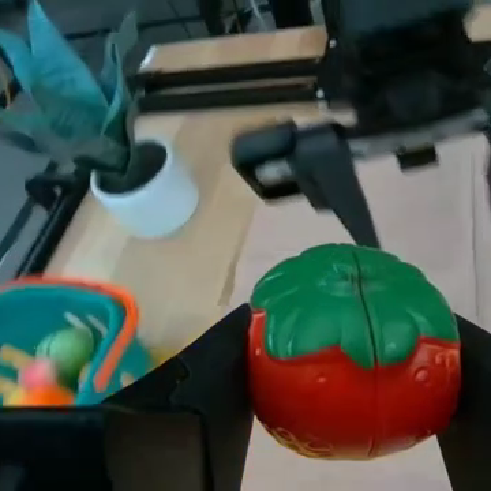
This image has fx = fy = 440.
Would the toy tomato at pixel (x=356, y=348) make it through a 2.8 cm-wide passage?

No

What's the z-distance of the toy tomato at pixel (x=356, y=348) from the camera (cm)? Number only.

7.5

